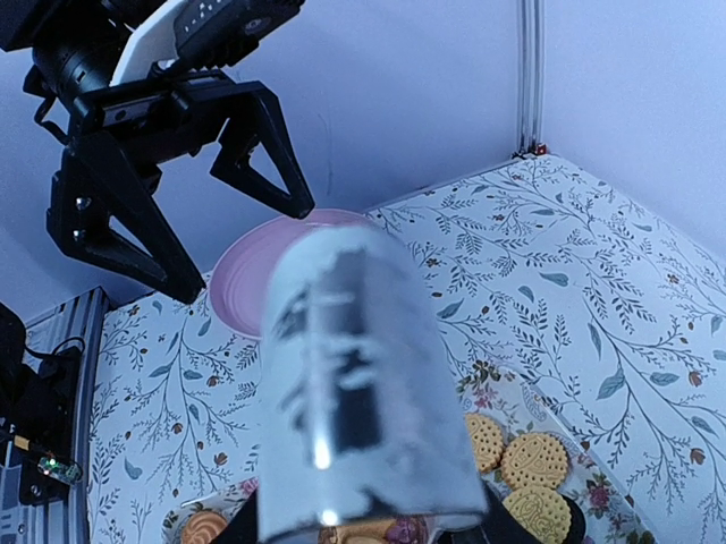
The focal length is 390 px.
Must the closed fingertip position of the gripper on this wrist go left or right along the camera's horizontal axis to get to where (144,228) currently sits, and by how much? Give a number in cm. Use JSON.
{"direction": "left", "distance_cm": 8.5}

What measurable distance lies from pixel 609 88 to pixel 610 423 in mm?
431

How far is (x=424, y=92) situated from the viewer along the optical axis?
19.74 inches

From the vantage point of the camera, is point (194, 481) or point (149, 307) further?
point (149, 307)

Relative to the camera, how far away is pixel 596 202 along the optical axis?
1.451 feet

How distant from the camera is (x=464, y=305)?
355 millimetres

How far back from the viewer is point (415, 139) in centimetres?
54.3

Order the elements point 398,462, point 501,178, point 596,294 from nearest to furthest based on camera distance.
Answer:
point 398,462 → point 596,294 → point 501,178

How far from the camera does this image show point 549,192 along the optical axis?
474 mm

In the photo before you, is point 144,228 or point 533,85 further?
point 533,85

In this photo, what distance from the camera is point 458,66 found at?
0.494 metres

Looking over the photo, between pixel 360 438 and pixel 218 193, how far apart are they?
0.470m

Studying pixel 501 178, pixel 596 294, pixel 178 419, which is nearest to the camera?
pixel 178 419

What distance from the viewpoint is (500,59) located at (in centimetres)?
50.8

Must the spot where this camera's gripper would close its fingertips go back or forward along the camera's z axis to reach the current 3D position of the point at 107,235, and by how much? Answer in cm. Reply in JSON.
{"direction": "forward", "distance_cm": 5.8}

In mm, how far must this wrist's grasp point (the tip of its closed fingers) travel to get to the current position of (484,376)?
212

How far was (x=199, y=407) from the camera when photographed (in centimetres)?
31.0

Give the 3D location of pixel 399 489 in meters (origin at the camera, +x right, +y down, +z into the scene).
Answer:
(0.006, 0.039, 0.061)

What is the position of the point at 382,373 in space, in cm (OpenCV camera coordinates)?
(0.4, 2.1, 7.6)

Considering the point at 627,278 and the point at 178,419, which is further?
the point at 627,278

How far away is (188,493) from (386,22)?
0.547 metres

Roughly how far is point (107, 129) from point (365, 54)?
1.281 feet

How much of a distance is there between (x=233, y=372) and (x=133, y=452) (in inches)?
4.92

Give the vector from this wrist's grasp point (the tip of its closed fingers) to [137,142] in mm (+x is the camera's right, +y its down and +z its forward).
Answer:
(-110, -113, 63)

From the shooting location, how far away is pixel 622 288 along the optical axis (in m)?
0.332

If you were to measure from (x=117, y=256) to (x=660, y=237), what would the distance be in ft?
1.711

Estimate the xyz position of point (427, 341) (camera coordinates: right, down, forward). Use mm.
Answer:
(14, 16, 84)
